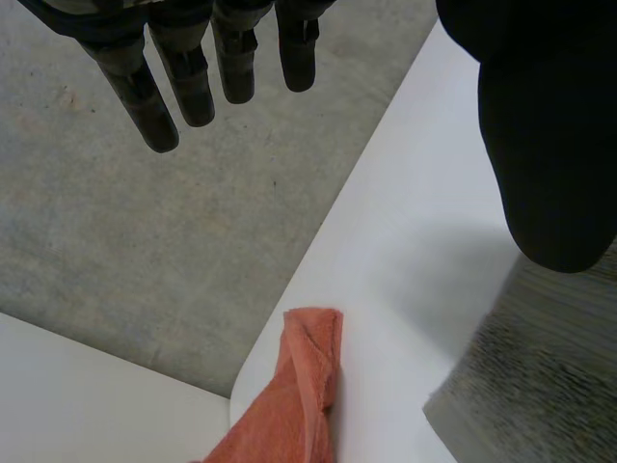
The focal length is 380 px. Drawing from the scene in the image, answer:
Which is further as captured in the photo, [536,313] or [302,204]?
[302,204]

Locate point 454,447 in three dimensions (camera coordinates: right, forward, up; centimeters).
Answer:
(7.7, 20.0, -11.3)

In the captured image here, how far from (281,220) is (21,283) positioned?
39.4cm

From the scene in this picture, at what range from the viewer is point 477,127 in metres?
0.331

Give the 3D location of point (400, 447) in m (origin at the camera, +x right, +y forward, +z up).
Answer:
(0.057, 0.233, -0.132)

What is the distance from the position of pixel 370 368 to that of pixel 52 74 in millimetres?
555

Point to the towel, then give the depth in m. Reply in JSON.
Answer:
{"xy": [540, 386], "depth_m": 0.175}

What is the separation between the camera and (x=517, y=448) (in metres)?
0.171

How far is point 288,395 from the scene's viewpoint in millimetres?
312

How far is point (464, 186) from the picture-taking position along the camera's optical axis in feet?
1.006

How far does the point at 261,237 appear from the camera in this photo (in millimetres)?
614

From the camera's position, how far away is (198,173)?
1.885 feet

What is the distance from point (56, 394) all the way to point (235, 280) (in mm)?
279

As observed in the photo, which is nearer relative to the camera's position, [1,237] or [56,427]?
[56,427]

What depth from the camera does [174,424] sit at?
52.5 cm

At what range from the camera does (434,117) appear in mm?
423

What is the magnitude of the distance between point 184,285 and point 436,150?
42.8 cm
